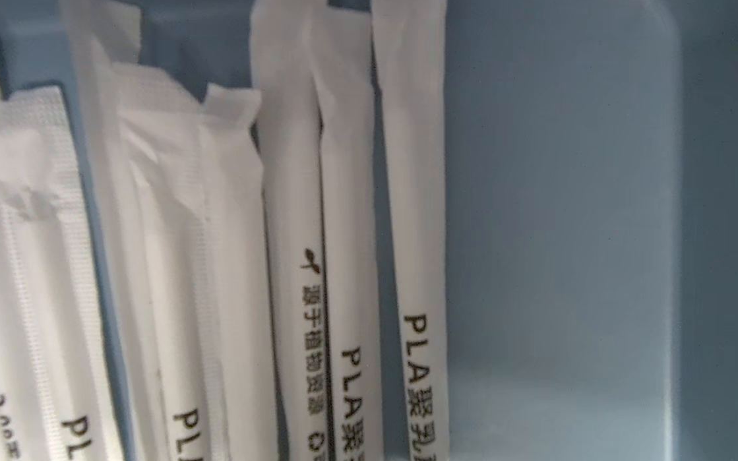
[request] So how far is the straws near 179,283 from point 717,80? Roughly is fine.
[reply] approx 11 centimetres
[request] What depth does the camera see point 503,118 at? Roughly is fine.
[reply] Roughly 9 centimetres.
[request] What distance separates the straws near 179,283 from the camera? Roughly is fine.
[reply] Somewhere near 10 centimetres.
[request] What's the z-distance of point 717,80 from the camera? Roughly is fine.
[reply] Looks like 8 centimetres.
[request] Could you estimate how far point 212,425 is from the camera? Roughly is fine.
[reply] Looks like 10 centimetres.
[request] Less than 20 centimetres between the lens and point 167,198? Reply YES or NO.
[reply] YES
